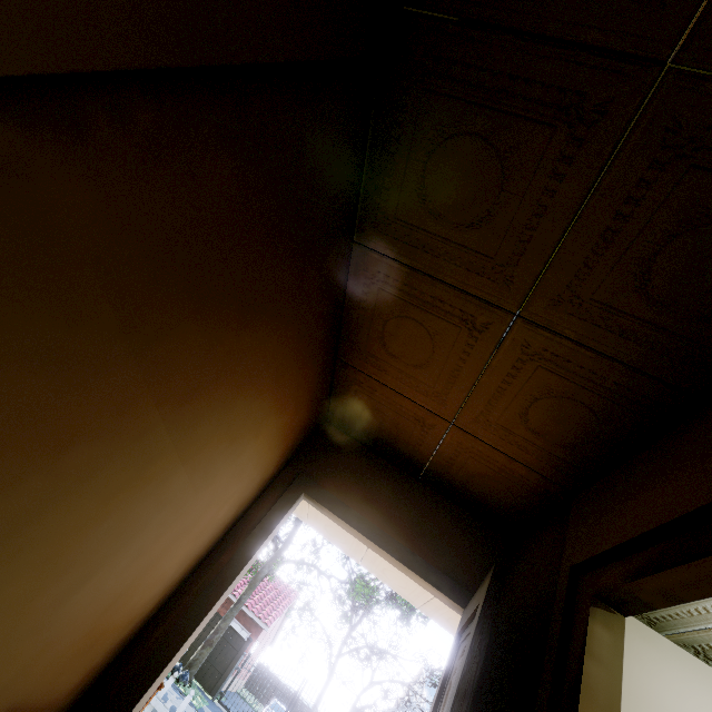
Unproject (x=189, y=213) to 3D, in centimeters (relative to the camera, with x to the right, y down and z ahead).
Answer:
(-51, -43, 108)

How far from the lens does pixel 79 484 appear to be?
122 centimetres

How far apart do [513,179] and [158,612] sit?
3.14 m

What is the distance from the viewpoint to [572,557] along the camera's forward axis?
191cm

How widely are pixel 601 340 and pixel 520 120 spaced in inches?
40.1

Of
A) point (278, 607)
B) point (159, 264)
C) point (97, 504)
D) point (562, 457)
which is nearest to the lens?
point (159, 264)

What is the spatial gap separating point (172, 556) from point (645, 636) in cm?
331

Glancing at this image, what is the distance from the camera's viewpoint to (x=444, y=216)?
5.65 feet

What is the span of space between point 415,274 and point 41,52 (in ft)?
5.35

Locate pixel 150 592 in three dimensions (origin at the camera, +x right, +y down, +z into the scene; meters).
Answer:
(-1.18, 1.36, 2.05)

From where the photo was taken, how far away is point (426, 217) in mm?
1771

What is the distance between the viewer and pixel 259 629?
2303cm

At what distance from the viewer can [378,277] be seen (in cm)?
214

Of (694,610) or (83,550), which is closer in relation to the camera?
(83,550)

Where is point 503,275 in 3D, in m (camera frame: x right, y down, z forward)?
(0.72, -0.39, 1.73)

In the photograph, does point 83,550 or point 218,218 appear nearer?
point 218,218

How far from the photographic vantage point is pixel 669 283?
1394mm

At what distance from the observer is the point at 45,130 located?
28.1 inches

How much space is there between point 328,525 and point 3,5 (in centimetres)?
550

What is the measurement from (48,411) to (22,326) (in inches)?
11.1

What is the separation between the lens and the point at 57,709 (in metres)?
1.79

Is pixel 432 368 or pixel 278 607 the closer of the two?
pixel 432 368

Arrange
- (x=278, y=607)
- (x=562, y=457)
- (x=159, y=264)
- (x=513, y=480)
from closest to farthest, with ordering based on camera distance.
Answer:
(x=159, y=264) → (x=562, y=457) → (x=513, y=480) → (x=278, y=607)
